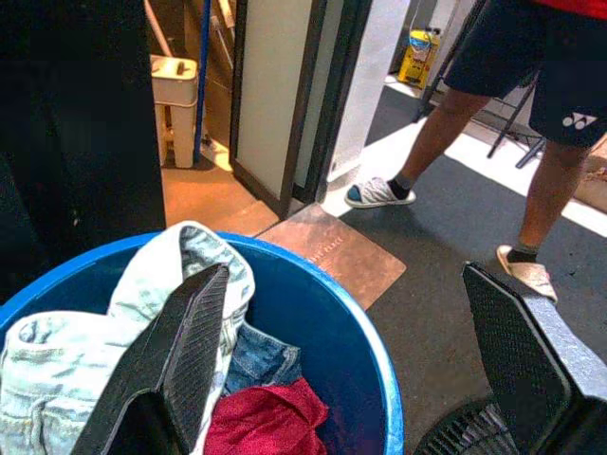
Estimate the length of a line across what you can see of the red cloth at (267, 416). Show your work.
Actual size ≈ 11.2 cm
Opposite edges: (212, 416), (327, 416)
Size in pixels = 327 - 212 = 115 px
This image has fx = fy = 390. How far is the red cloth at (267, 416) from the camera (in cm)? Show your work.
Depth = focal length * actual size / size in pixels = 390 * 11.2 / 115 = 38.0 cm
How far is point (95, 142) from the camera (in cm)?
35.2
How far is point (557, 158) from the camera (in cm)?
99.6
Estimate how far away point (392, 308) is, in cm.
103.0
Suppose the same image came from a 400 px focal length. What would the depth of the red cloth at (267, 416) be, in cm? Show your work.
Depth = focal length * actual size / size in pixels = 400 * 11.2 / 115 = 39.0 cm
